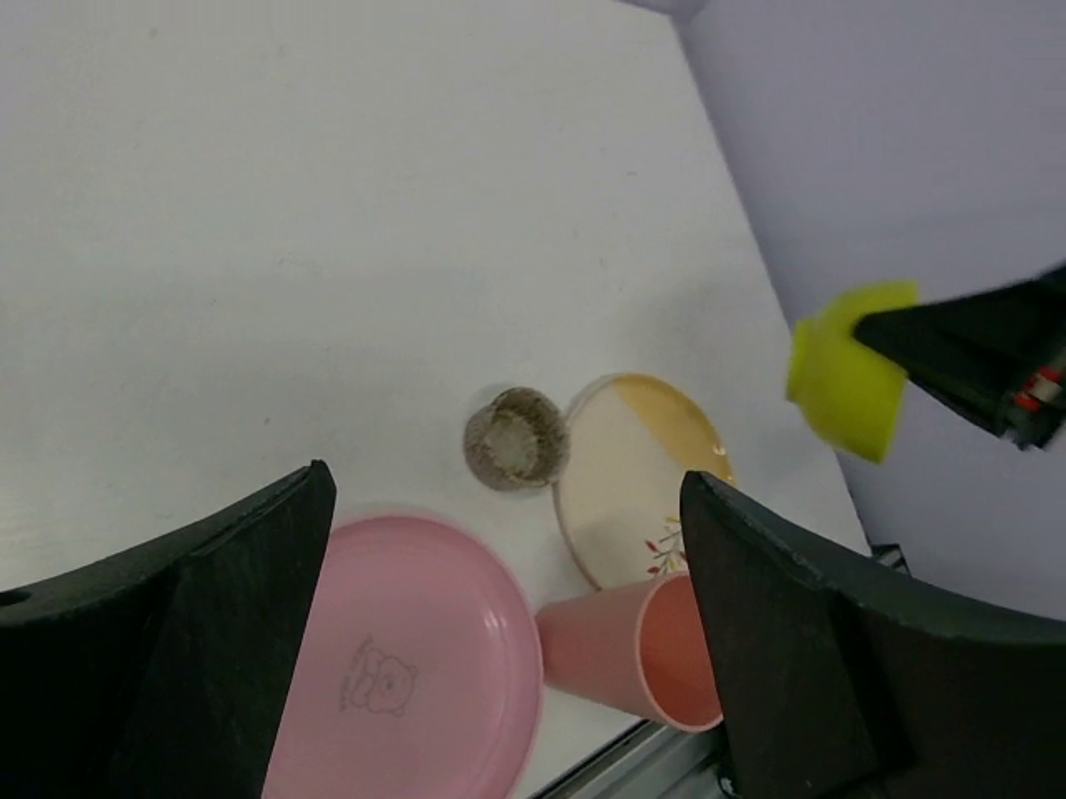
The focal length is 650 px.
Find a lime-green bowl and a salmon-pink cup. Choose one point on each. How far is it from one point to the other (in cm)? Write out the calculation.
Lime-green bowl: at (845, 387), depth ≈ 37.0 cm
Salmon-pink cup: at (623, 648), depth ≈ 35.9 cm
Difference across the image ≈ 19.3 cm
Depth difference = 37.0 - 35.9 = 1.1 cm
Straight-line distance = sqrt(difference across the image^2 + depth difference^2) = sqrt(19.3^2 + 1.1^2) = 19.3 cm
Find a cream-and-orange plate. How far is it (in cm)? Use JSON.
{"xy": [638, 433], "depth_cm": 56.5}
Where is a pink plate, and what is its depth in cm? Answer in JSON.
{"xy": [417, 689], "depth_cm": 40.1}
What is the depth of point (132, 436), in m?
0.354
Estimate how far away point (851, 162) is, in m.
0.721
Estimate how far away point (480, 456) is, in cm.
45.1
